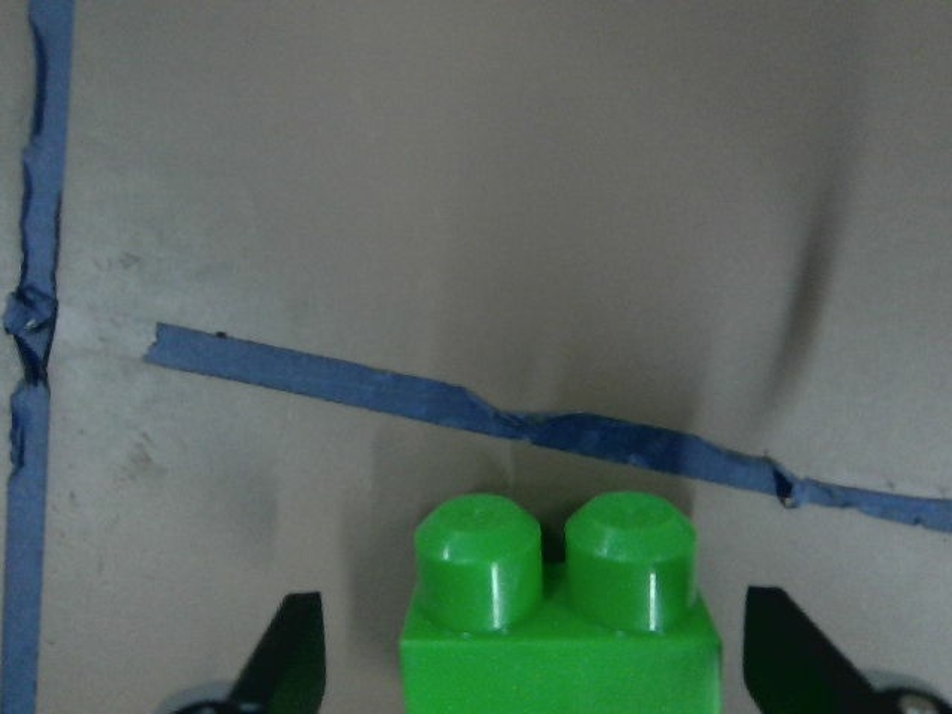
[request] How far is the green block located at (603, 632) displaced sideways from the gripper fingers?
[reply] 1.2 centimetres right
